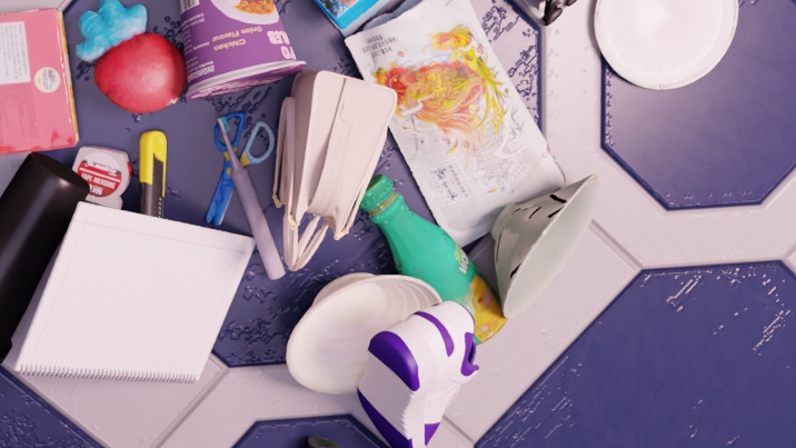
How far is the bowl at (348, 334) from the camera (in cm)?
109.2
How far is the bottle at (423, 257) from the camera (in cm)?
109.7
